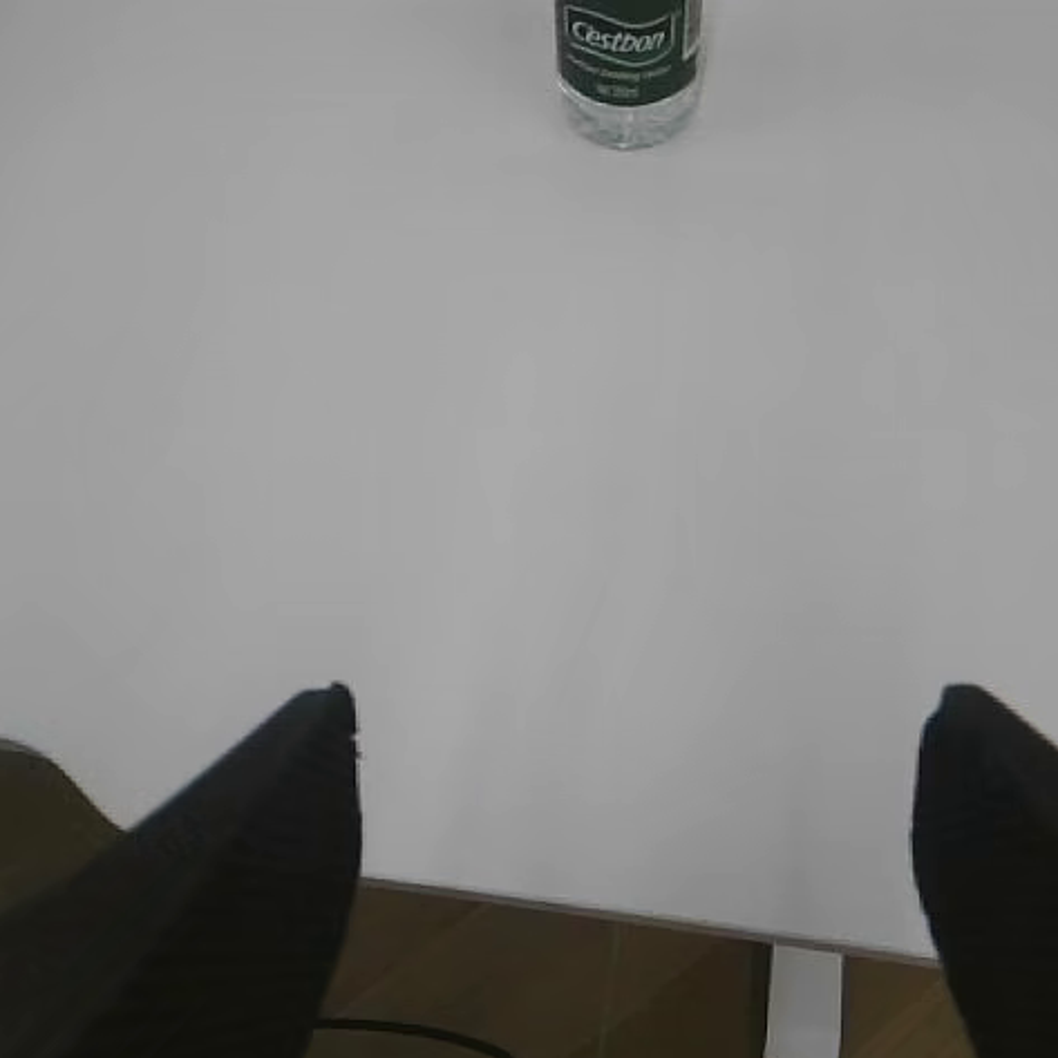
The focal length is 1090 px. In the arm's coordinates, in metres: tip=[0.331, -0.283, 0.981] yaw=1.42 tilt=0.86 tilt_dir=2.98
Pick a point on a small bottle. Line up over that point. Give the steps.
Small bottle: at (631, 65)
Going straight down, the gripper lands at: (615, 900)
Error right in the picture ≈ 0.009 m
Error up in the picture ≈ 0.297 m
Picture right, in the arm's axes = (cos(yaw), sin(yaw)) = (cos(1.42), sin(1.42)) = (0.150, 0.989)
Picture up, in the arm's axes = (-sin(yaw), cos(yaw)) = (-0.989, 0.150)
Move = error right × picture right + error up × picture up = 0.009 × (0.150, 0.989) + 0.297 × (-0.989, 0.150) = (-0.292, 0.053) m
Target = tip + move = (0.331, -0.283) + (-0.292, 0.053) = (0.039, -0.230) m
Distance to move = √((-0.292)² + 0.053²) = 0.297 m
Lined up already (within 0.02 m)? 0.297 ≥ 0.02, so no
